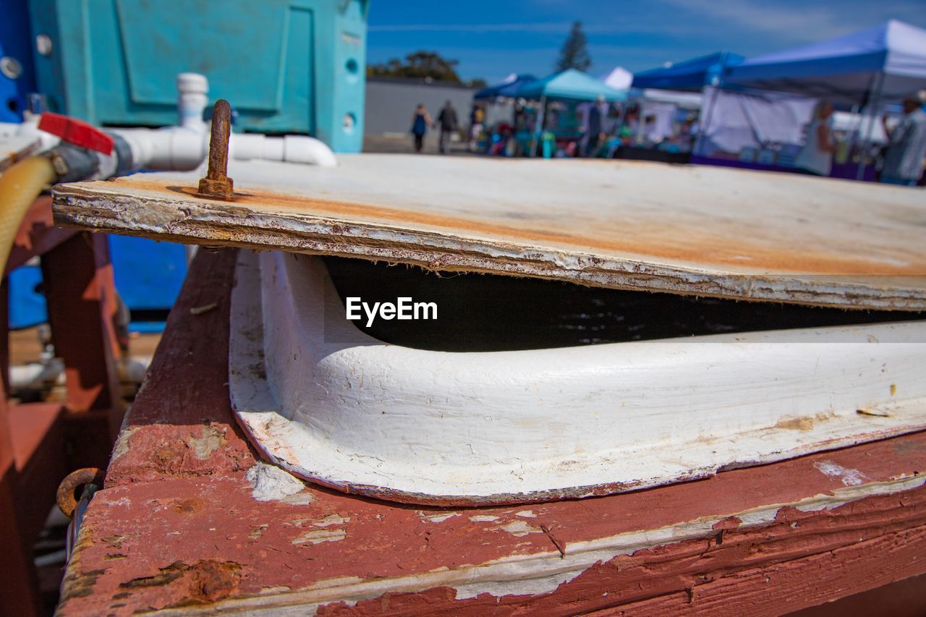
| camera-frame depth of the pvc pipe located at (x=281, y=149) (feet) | 4 |
